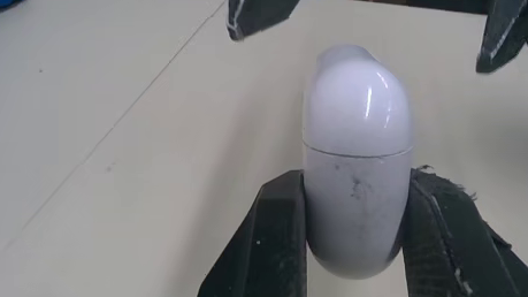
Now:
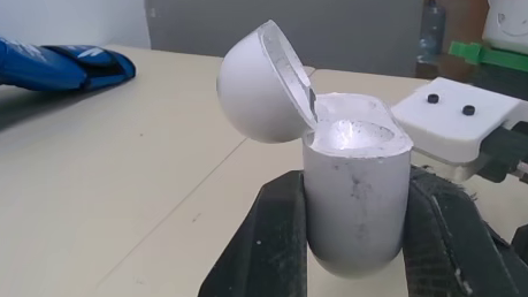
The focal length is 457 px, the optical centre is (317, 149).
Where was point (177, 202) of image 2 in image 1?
[86, 145]
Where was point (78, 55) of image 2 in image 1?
out of view
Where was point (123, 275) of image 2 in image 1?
[31, 231]
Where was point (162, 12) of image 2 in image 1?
out of view
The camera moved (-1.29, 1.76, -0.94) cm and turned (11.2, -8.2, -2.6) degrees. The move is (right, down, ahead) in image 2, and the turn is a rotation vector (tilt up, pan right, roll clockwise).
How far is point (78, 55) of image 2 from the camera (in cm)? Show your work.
In image 1: out of view, so can't triangulate
Estimated depth: about 60.4 cm
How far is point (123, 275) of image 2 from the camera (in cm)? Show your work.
In image 1: (31, 231)
Lens distortion: small
Corrected for the turn = (31, 231) rotated by (-11.2, 8.2, 2.6) degrees = (98, 306)
Disparity in y = 306 - 275 = 31 px
Pixels from centre = 306 - 149 = 157 px
Depth = (focal length * move down - pixels from centre * move ahead) / disparity = (457 * 1.76 - 157 * (-0.94)) / 31 = (804.32 - (-147.58)) / 31 = 951.9 / 31 = 30.7 cm
